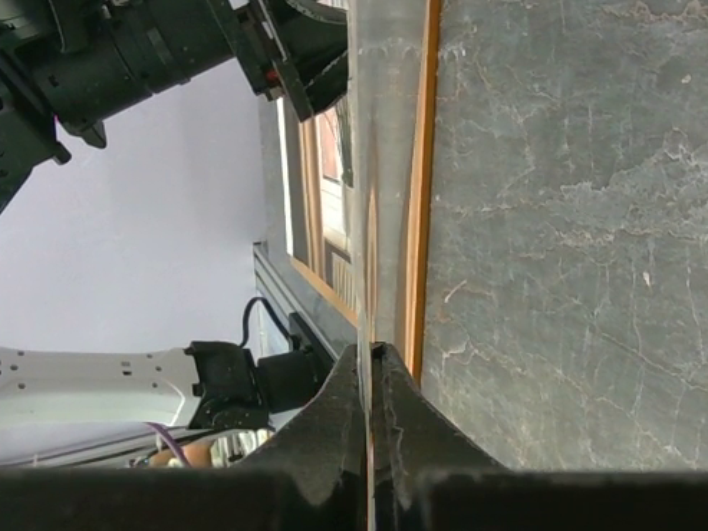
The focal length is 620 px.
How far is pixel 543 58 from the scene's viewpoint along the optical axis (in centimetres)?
27.8

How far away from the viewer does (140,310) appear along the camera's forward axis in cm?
91.9

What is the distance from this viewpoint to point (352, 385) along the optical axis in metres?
0.11

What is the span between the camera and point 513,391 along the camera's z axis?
13.39 inches

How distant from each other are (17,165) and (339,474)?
37.8 cm

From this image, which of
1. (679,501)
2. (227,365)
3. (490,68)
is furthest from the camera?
(227,365)

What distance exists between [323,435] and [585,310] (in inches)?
8.54

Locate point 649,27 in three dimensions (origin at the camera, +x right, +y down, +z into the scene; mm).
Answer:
(107, -86, 222)

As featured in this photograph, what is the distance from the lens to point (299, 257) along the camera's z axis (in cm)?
69.7

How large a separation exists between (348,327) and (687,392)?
38.0 centimetres

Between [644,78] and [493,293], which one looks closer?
[644,78]

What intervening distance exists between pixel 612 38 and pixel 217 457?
771 mm

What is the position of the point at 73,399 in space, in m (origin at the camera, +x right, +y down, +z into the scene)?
(-0.242, 0.117, 0.542)

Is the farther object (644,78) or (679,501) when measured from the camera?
(644,78)

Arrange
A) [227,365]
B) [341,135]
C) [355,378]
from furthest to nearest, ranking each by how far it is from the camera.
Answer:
[227,365] → [341,135] → [355,378]

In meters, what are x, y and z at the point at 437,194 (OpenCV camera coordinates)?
(0.052, -0.044, 0.387)

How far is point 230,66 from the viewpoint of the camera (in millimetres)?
827

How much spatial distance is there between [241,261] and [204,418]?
378 millimetres

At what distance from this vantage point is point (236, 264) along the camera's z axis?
3.114 feet

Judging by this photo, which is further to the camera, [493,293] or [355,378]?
[493,293]

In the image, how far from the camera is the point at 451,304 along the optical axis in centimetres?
39.2

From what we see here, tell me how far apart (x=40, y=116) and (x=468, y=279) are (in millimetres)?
270

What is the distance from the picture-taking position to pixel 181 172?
0.87 metres
